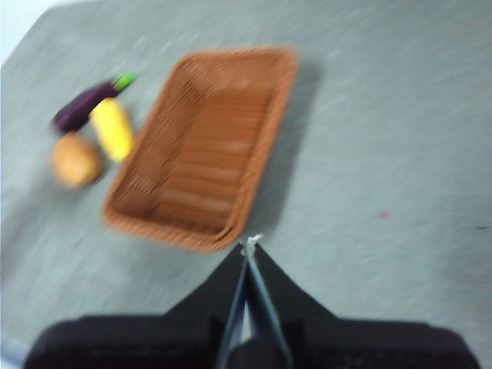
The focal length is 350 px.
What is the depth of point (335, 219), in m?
0.387
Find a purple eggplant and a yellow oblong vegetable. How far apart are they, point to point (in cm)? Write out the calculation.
Purple eggplant: at (72, 115), depth ≈ 59.3 cm
Yellow oblong vegetable: at (108, 117), depth ≈ 54.6 cm
Offset in the image plane ≈ 8.2 cm
Depth offset = 59.3 - 54.6 = 4.7 cm
Distance = √(offset in the image plane² + depth offset²) = √(8.2² + 4.7²) = 9.5 cm
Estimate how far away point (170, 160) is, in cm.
50.0
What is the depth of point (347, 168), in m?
0.413
